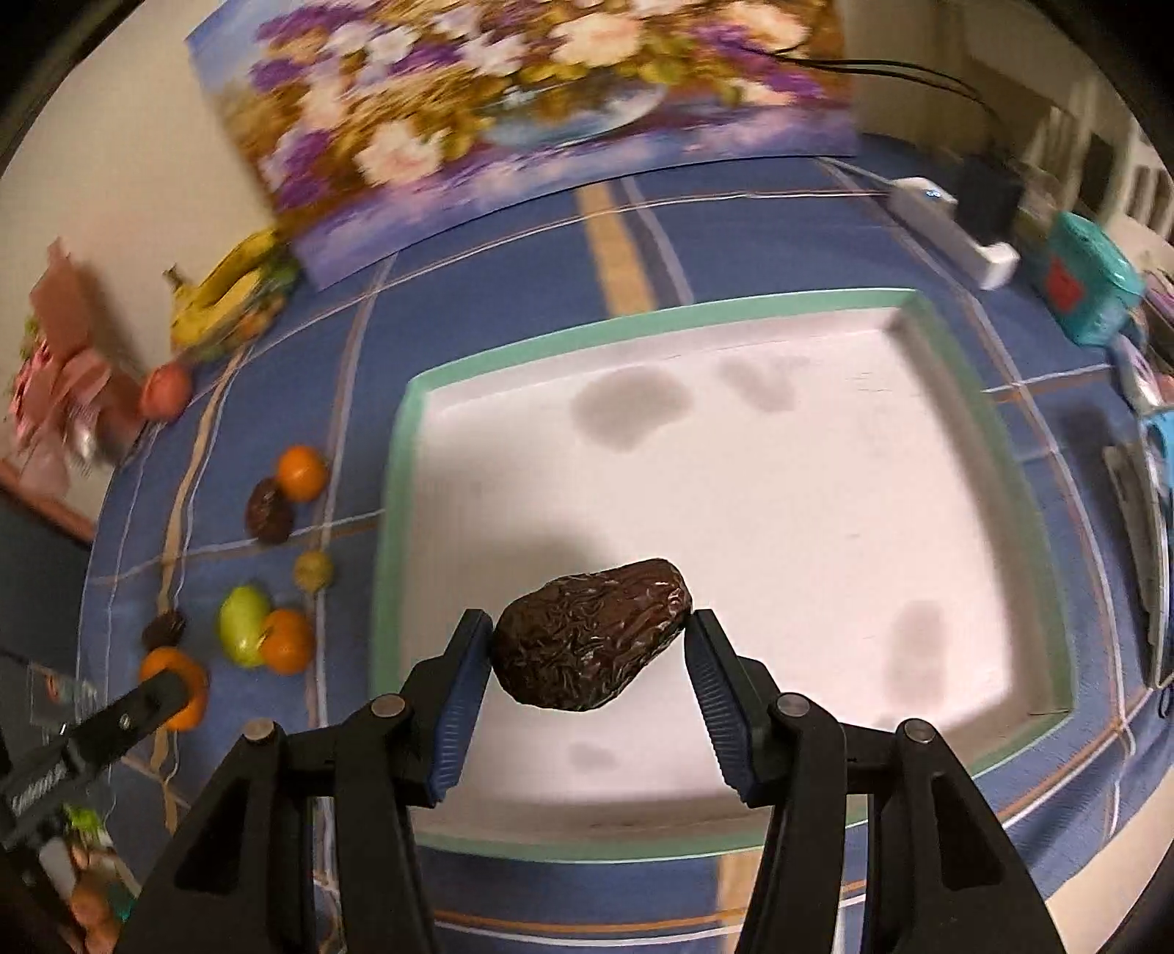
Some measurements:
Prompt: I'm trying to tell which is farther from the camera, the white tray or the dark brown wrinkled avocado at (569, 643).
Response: The white tray

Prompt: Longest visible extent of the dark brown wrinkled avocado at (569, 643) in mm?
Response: 49mm

